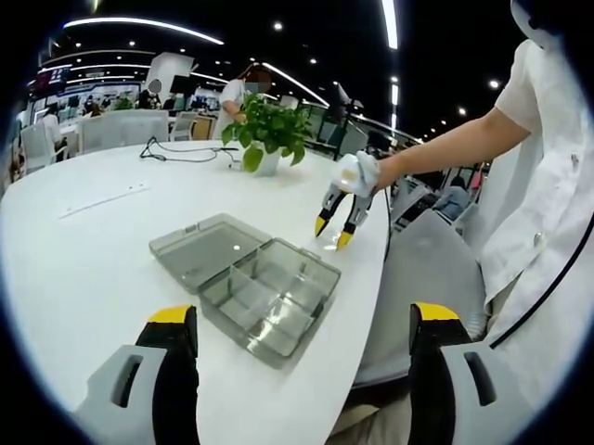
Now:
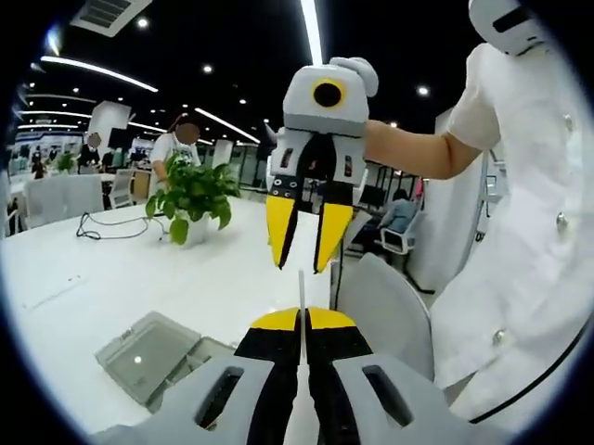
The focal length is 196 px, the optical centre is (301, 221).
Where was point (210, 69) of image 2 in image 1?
[280, 26]
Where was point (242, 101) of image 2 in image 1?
[313, 61]
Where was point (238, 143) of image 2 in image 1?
[304, 101]
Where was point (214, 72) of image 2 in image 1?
[285, 30]
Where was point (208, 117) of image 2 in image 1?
[275, 72]
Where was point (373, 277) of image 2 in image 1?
[431, 228]
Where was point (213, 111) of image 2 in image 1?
[281, 67]
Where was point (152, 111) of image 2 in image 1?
[217, 63]
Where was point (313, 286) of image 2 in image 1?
[372, 231]
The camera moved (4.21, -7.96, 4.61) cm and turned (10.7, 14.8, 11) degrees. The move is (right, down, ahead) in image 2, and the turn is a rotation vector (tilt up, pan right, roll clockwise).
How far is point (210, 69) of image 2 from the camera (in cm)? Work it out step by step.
In image 1: (280, 26)
Lens distortion: too large to triangulate
Depth by eye ≈ 252.8 cm
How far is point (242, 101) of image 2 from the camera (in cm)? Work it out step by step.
In image 1: (313, 61)
Lens distortion: too large to triangulate
Depth by eye ≈ 378.6 cm
